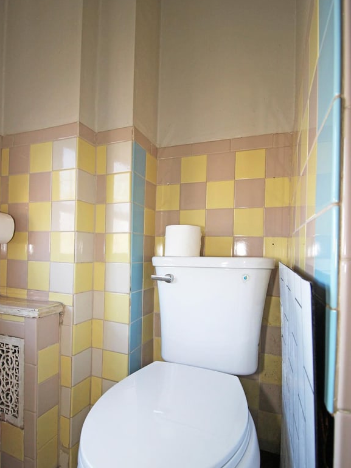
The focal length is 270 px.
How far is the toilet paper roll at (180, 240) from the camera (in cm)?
112.7
